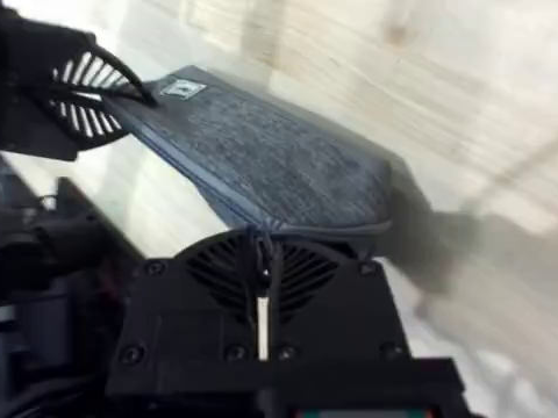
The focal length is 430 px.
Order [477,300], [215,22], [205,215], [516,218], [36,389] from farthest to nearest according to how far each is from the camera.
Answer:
[36,389] > [205,215] > [215,22] > [477,300] > [516,218]

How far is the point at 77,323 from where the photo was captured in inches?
60.40

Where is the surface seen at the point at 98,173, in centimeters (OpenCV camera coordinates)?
(-21.4, -4.2, 49.4)

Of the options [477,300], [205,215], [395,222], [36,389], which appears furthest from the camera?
[36,389]

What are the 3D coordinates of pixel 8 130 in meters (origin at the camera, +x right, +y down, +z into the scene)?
(-0.178, -0.052, 0.272)

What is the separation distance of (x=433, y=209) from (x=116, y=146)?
13.60 inches

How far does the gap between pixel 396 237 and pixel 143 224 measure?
0.282 m

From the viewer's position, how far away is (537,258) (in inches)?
9.40

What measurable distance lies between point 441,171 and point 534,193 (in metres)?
0.049

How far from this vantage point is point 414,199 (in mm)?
273

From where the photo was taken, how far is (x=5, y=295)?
406 millimetres

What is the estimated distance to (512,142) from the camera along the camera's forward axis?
235 millimetres

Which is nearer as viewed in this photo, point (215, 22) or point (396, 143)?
point (396, 143)

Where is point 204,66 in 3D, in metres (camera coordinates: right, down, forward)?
(-0.065, -0.123, 0.364)

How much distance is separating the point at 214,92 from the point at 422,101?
13.7cm

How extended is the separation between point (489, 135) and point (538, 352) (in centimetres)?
12.5

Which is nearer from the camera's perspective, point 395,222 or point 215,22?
point 395,222

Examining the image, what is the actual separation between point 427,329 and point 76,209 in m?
0.425

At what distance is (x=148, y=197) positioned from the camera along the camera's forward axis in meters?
0.443

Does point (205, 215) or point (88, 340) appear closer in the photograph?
point (205, 215)

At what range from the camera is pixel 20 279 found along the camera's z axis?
41.0 cm

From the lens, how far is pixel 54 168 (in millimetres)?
558

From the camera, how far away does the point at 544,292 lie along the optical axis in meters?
0.240
